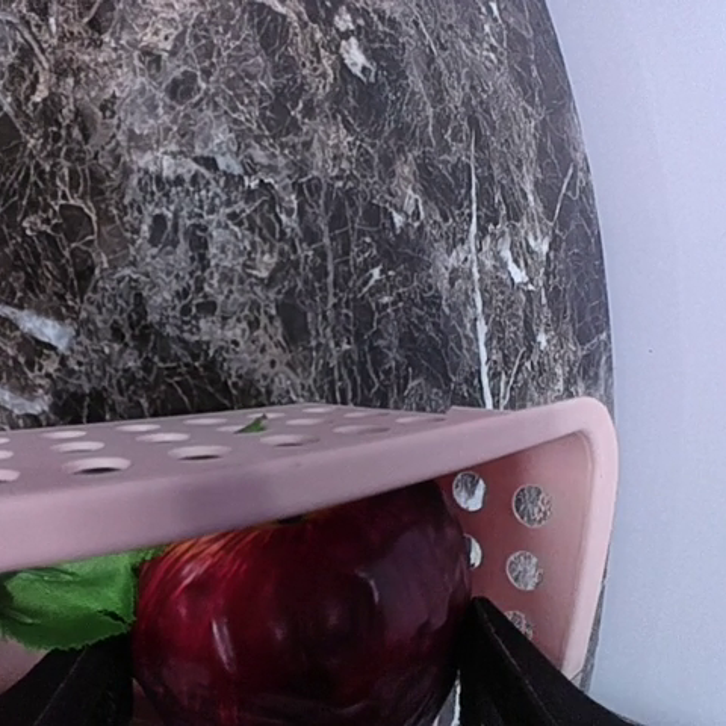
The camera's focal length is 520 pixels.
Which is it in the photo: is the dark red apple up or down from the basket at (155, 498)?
down
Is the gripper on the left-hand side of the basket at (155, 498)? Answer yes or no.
no
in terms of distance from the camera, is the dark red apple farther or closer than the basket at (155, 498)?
farther
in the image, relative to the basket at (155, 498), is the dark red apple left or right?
right
